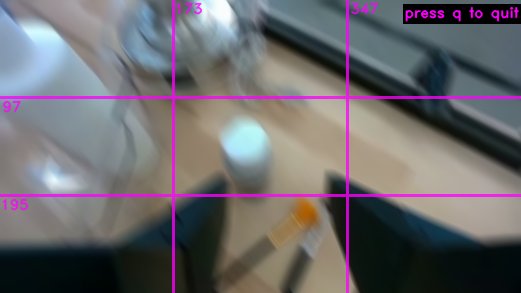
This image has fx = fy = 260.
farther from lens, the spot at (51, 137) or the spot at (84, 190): the spot at (84, 190)
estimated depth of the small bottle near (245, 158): 15.3 centimetres
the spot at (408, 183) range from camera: 25.1 centimetres
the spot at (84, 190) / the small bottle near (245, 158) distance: 18.8 centimetres
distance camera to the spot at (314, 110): 28.2 centimetres
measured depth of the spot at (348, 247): 9.0 centimetres
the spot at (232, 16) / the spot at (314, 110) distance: 13.6 centimetres
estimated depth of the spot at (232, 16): 28.8 centimetres
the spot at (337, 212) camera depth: 9.7 centimetres
